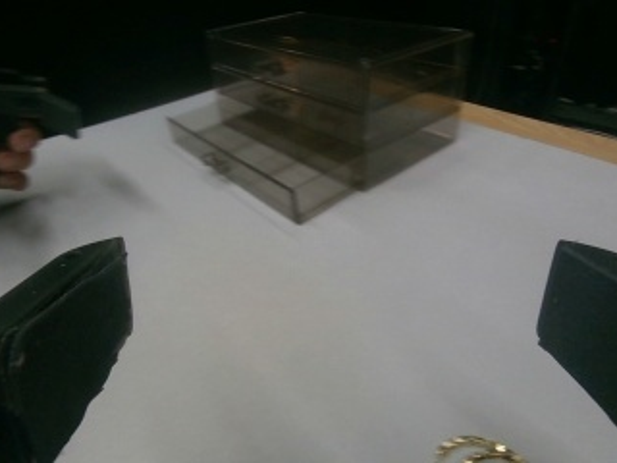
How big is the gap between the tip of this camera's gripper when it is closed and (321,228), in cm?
20.7

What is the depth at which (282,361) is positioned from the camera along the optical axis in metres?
0.225

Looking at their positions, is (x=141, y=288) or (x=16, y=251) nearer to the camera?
(x=141, y=288)

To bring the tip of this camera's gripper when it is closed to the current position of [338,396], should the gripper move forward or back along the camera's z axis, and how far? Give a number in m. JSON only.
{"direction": "forward", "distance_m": 0.094}

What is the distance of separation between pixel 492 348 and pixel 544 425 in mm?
44

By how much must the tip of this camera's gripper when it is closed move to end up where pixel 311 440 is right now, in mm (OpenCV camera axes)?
(-3, 86, 76)

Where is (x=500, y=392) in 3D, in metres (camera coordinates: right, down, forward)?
(0.092, 0.077, 0.204)

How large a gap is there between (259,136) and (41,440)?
1.336 ft

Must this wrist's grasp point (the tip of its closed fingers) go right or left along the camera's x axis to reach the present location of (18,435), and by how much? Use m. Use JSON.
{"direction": "left", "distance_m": 0.044}

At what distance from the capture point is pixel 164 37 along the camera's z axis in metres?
0.599

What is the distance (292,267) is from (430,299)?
92mm

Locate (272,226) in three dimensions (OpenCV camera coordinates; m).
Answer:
(-0.028, -0.004, 0.326)

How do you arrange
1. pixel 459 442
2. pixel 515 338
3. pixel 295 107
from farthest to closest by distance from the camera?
1. pixel 295 107
2. pixel 515 338
3. pixel 459 442

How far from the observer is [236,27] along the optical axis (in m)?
0.462

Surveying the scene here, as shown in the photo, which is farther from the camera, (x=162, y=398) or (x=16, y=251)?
(x=16, y=251)

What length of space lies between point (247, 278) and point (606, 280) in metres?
0.225

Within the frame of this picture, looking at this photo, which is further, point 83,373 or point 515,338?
point 515,338

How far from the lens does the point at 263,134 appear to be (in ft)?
1.432

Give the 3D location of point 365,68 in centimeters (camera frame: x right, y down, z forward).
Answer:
(4.0, -11.6, 30.0)

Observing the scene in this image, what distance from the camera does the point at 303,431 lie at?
0.193 metres

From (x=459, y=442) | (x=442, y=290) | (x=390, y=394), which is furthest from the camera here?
(x=442, y=290)

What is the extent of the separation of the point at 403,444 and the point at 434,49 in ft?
0.965

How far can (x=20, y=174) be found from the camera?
346mm

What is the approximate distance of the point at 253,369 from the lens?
221 millimetres

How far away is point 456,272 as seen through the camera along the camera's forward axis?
0.893 ft

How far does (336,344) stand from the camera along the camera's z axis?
9.15 inches

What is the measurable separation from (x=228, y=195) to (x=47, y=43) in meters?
0.376
